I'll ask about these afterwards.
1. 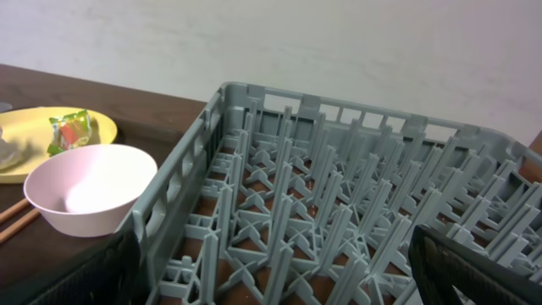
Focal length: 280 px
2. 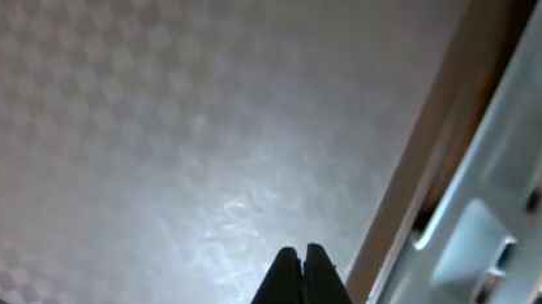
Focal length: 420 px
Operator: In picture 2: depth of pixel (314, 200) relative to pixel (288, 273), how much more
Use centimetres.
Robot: 13.0 cm.
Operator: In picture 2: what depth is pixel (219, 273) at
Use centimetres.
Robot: 23.2 cm.
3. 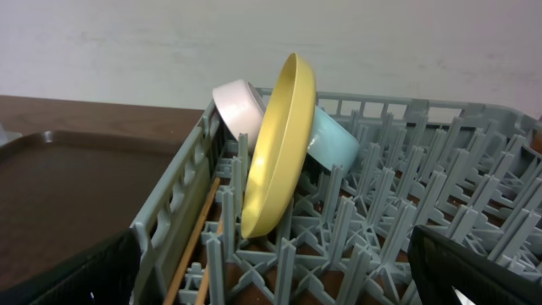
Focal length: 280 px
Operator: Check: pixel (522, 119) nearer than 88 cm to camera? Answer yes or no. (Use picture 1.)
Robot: Yes.
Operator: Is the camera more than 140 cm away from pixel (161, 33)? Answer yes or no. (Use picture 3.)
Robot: No.
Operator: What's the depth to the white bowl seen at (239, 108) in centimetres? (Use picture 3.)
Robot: 36.4 cm.
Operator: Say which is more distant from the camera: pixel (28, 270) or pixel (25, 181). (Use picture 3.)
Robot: Pixel (25, 181).
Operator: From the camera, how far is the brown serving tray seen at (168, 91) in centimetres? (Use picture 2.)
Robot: 22.1 cm.
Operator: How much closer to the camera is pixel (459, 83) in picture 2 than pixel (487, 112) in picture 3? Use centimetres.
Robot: 27.5 cm.
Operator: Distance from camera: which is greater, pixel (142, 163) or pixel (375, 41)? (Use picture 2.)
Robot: Pixel (142, 163).
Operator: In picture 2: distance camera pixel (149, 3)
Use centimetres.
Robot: 21.4 cm.
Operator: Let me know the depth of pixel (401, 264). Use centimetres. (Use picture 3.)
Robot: 27.5 cm.
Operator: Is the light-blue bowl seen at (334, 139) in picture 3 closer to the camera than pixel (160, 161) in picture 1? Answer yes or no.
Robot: Yes.
